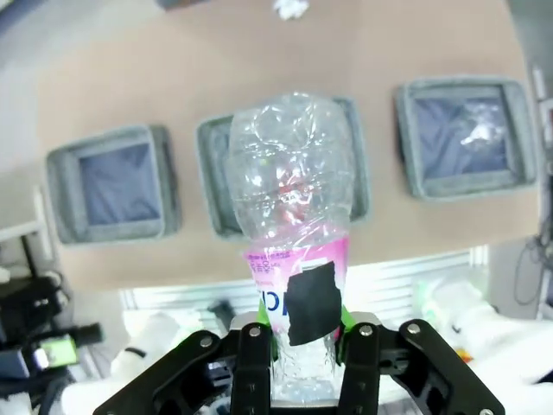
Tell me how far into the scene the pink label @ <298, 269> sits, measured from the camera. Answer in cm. 9.8 centimetres, roughly.
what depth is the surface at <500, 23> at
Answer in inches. It's roughly 19.5 inches from the lens.
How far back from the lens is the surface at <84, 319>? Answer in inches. 69.8 inches, roughly.
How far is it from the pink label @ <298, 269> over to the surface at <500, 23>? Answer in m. Approximately 0.791 metres.
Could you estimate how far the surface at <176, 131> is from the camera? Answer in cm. The surface at <176, 131> sits about 60.8 centimetres away.
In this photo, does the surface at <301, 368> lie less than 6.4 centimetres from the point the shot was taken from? Nope.
